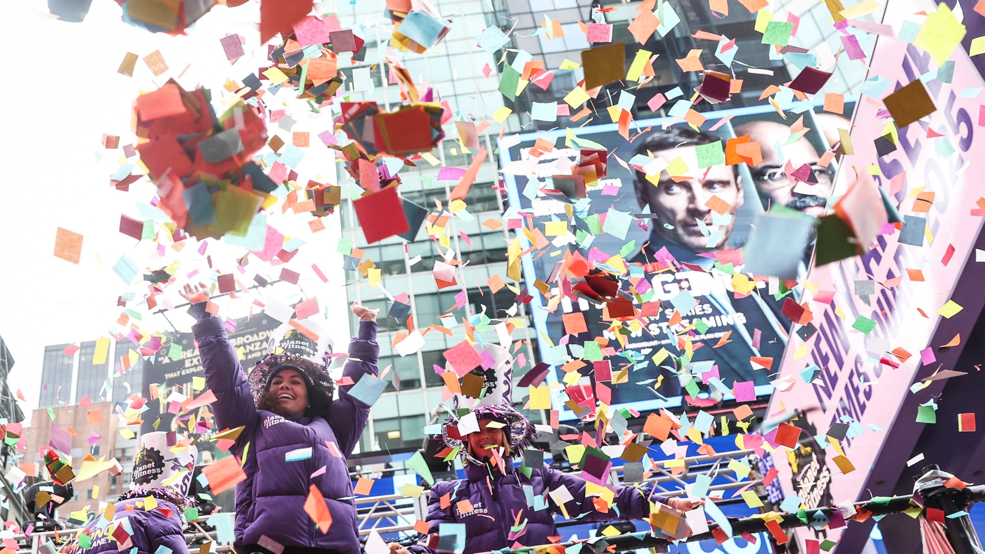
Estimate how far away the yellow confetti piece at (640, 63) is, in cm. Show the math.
Edge pixels: (645, 49), (631, 81)
Real size ≈ 12.7 cm
Size in the image = sqrt((645 - 631)^2 + (81 - 49)^2) = 35 px
Focal length ≈ 710 px
Depth = focal length * real size / size in the image = 710 * 12.7 / 35 = 257.6 cm
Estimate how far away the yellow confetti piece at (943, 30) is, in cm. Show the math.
Edge pixels: (948, 7), (916, 46)
Real size ≈ 12.6 cm
Size in the image = sqrt((948 - 916)^2 + (46 - 7)^2) = 50 px
Depth = focal length * real size / size in the image = 710 * 12.6 / 50 = 178.9 cm
